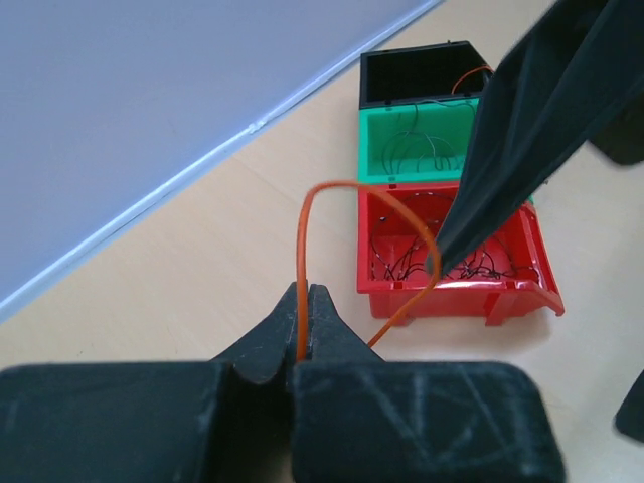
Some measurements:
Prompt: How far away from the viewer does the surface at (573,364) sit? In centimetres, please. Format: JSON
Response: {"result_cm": 34.4}

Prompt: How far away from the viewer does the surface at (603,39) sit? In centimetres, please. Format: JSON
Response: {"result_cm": 8.7}

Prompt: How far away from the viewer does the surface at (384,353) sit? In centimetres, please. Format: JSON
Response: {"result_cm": 37.7}

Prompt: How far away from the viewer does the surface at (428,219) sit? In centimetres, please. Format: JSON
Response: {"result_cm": 42.0}

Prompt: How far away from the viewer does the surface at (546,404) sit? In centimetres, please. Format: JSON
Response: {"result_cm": 33.0}

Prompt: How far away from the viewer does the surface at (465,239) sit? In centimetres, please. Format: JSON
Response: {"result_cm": 11.6}

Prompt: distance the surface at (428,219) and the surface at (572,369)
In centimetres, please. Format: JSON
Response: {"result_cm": 19.0}

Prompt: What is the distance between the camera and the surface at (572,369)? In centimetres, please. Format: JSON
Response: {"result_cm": 34.2}

